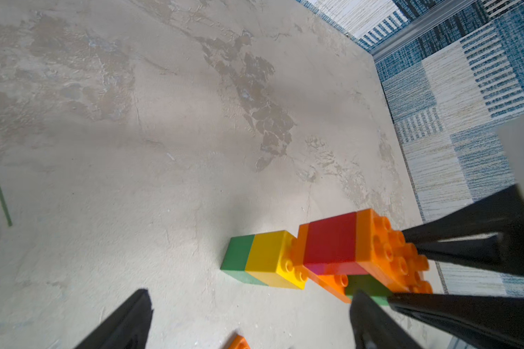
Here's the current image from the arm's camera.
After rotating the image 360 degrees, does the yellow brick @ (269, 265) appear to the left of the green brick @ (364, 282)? Yes.
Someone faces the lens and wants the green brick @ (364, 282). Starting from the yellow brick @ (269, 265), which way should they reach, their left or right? Left.
